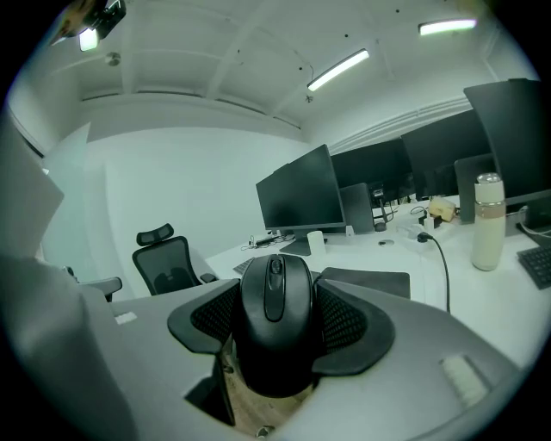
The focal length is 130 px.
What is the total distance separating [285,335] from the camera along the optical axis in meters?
0.07

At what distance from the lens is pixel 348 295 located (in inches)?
2.58

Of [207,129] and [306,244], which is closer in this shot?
[306,244]

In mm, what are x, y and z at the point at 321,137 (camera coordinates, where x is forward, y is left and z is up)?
(3228, -1259, 2270)

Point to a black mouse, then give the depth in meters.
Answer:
[275,324], 0.074 meters

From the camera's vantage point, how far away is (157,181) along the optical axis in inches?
49.44

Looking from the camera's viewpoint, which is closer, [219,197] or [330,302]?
[330,302]

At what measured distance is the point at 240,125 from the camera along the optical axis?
2.23m

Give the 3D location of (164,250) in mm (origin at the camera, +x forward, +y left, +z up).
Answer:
(917, 998, -288)

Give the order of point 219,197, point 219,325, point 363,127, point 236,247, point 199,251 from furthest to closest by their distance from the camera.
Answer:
point 363,127
point 219,197
point 199,251
point 236,247
point 219,325

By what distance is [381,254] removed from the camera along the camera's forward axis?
368mm

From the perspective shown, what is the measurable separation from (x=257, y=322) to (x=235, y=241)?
5.952ft

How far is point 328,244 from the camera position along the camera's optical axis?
24.41 inches

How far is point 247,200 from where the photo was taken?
6.589 ft

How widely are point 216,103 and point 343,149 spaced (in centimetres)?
306.8

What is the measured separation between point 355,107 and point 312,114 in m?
1.29

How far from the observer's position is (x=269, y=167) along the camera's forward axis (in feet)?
8.01

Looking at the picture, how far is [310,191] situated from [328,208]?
0.11m
